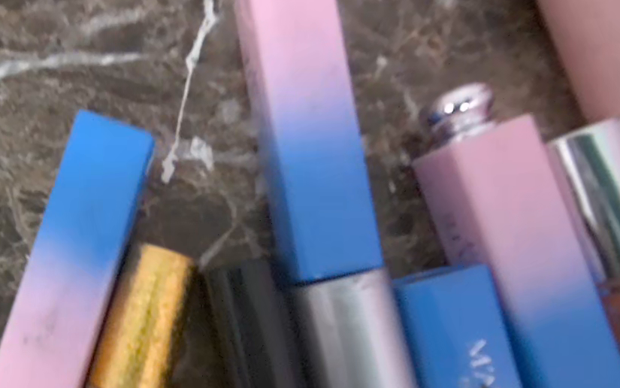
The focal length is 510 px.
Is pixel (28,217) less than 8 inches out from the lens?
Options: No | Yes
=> Yes
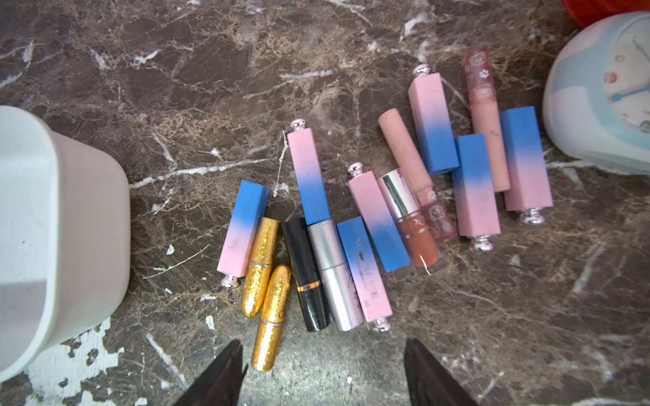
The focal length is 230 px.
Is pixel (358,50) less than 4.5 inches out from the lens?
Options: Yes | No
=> No
